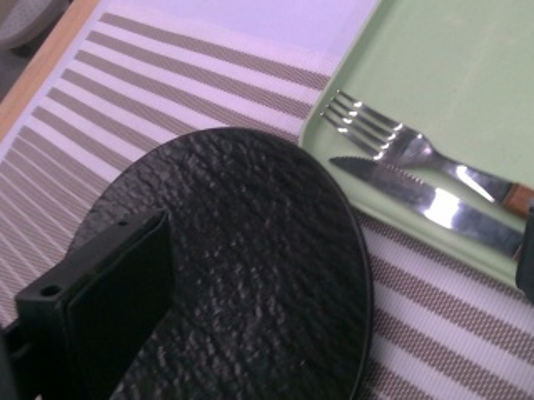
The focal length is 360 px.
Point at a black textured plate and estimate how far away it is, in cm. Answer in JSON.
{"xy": [261, 337], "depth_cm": 18.8}
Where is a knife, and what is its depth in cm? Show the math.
Location: (426, 199)
Edges: (419, 214), (435, 187)
Size in pixels = sqrt((435 - 419)^2 + (214 - 187)^2) = 31 px
Actual size ≈ 1.7 cm
Distance = focal length * actual size / size in pixels = 360 * 1.7 / 31 = 19.7 cm
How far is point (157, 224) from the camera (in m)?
0.086
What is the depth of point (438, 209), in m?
0.184
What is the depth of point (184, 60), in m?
0.294
